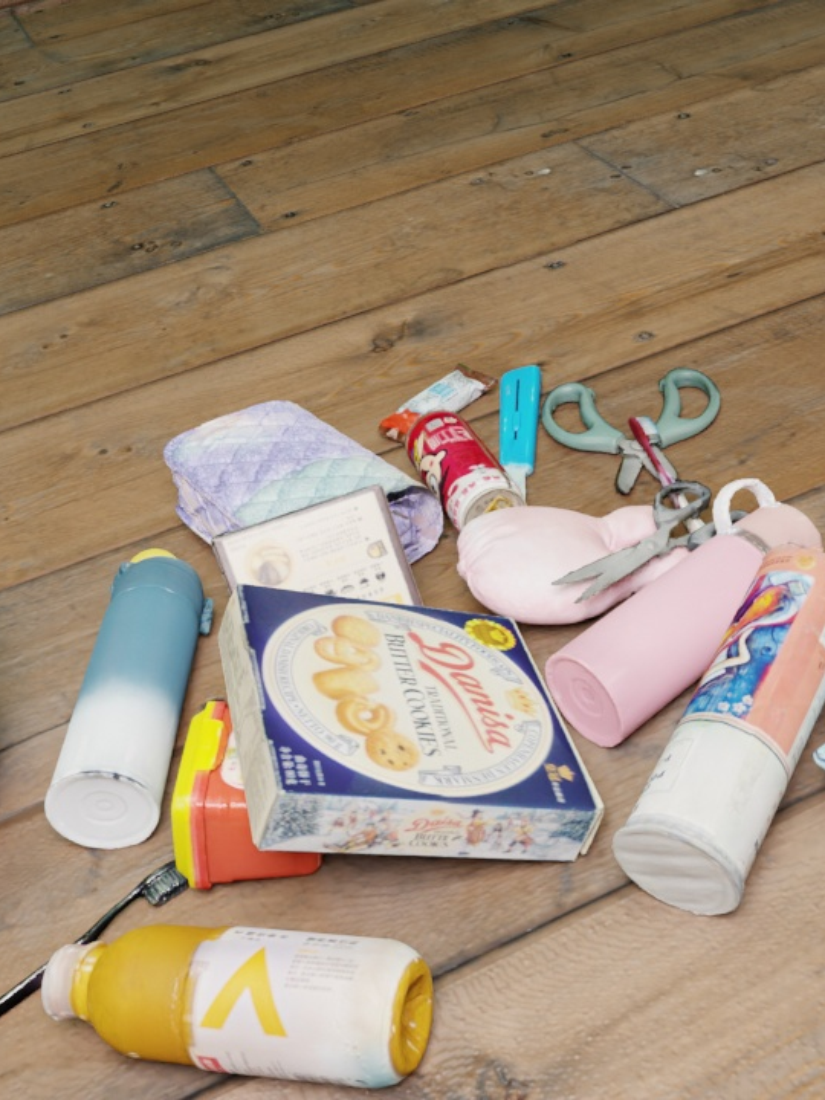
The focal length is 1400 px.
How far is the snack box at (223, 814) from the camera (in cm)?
78.7
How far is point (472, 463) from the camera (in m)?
1.004
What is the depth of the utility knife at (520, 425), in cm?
110.2
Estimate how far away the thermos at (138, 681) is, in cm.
88.4
